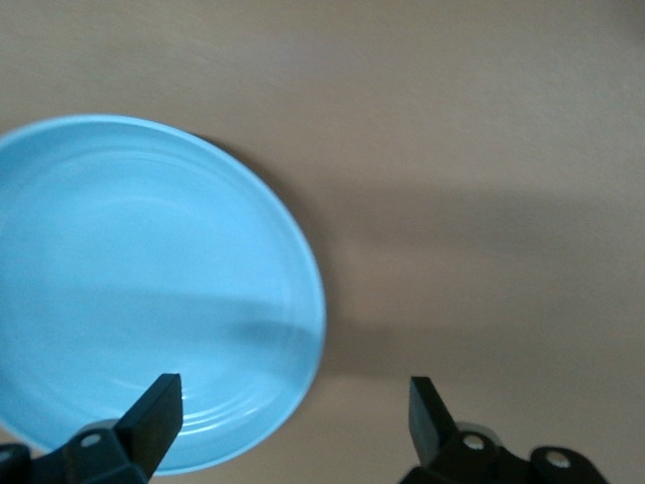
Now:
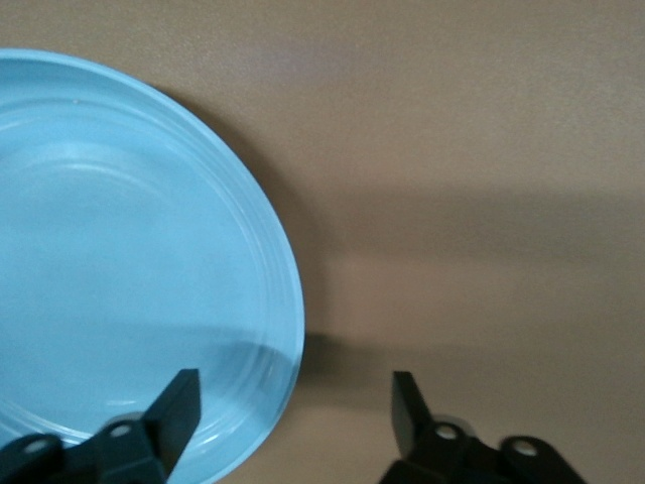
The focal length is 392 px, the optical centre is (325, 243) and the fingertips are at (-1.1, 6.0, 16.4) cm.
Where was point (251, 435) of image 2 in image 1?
[284, 402]
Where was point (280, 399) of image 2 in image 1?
[308, 371]
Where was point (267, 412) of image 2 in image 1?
[297, 383]
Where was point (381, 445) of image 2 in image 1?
[399, 413]
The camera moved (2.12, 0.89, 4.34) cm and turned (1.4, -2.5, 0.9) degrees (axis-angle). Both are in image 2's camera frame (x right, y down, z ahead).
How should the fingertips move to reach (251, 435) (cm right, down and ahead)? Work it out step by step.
Same point in image 1: (284, 402)
Lens distortion: small
Without the rotation = (284, 402) rotated by (-1.4, 2.5, -0.9) degrees = (303, 413)
Parallax in x = 303 − 251 = 52 px
Pixels from centre = 303 − 325 = -22 px
Depth = (focal length × move right − pixels from centre × move ahead) / parallax = (392 × 2.12 − (-22) × 4.34) / 52 = (831.04 − (-95.48)) / 52 = 926.52 / 52 = 17.8 cm
Right of the camera = (x − centre x) × depth / focal length = (251 − 325) × 17.8 / 392 = -3.4 cm
Down from the camera = (y − centre y) × depth / focal length = (435 − 243) × 17.8 / 392 = 8.7 cm
Offset = (right, down, depth) − fingertips = (-3.4, 8.7, 17.8) − (-1.1, 6.0, 16.4) = (-2.3, 2.7, 1.4) cm
Would closing now pinch that exact spot? no
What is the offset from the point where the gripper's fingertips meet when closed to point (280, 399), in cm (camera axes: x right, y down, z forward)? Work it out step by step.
Same point in image 1: (308, 371)
Lens distortion: small
Without the rotation = (308, 371) rotated by (-1.4, 2.5, -0.9) degrees = (327, 382)
Parallax in x = 327 − 280 = 47 px
Pixels from centre = 327 − 325 = 2 px
Depth = (focal length × move right − pixels from centre × move ahead) / parallax = (392 × 2.12 − 2 × 4.34) / 47 = (831.04 − 8.68) / 47 = 822.36 / 47 = 17.5 cm
Right of the camera = (x − centre x) × depth / focal length = (280 − 325) × 17.5 / 392 = -2.0 cm
Down from the camera = (y − centre y) × depth / focal length = (399 − 243) × 17.5 / 392 = 7.0 cm
Offset = (right, down, depth) − fingertips = (-2.0, 7.0, 17.5) − (-1.1, 6.0, 16.4) = (-0.9, 1.0, 1.1) cm
Would closing now pinch that exact spot? maybe
